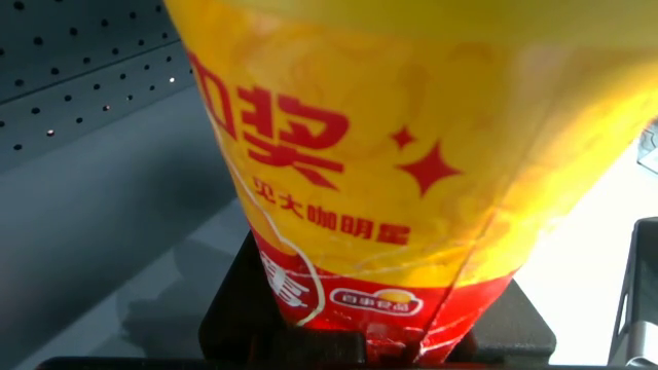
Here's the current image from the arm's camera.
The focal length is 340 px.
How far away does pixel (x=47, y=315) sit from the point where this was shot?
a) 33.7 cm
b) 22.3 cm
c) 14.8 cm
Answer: b) 22.3 cm
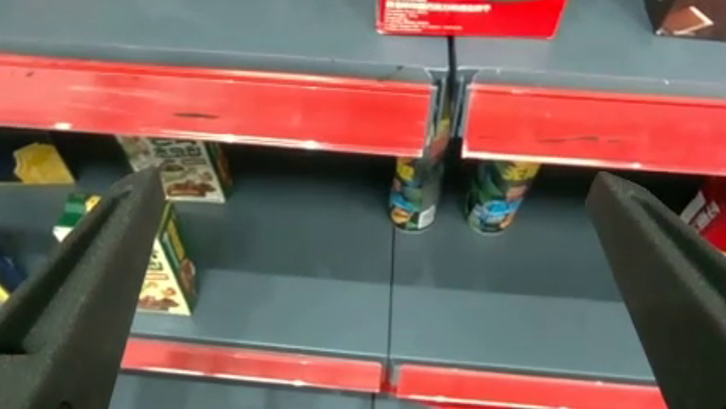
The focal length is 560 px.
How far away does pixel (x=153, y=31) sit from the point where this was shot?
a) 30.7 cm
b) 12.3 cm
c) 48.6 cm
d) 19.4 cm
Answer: a) 30.7 cm
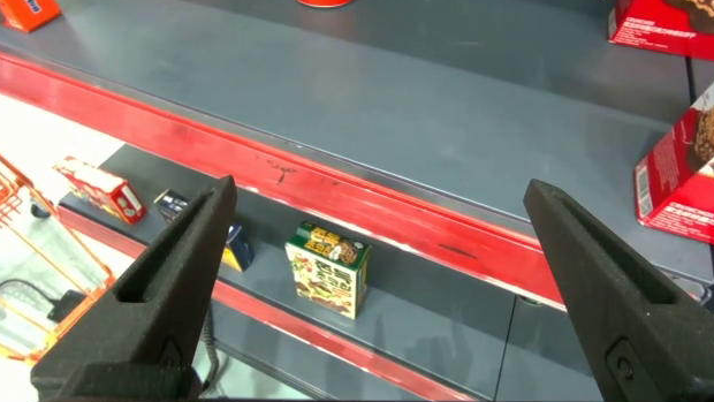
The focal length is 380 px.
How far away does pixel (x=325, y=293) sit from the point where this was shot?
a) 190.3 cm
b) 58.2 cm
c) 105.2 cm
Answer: b) 58.2 cm
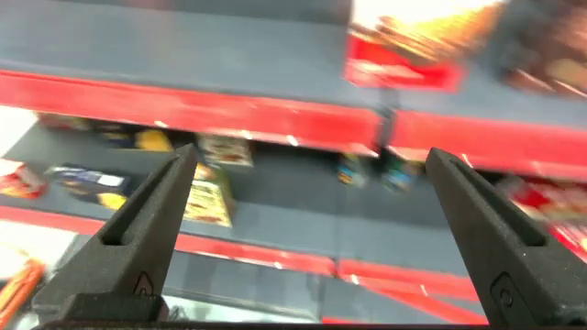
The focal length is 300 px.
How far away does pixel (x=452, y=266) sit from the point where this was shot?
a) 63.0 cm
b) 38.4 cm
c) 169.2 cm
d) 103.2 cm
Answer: a) 63.0 cm
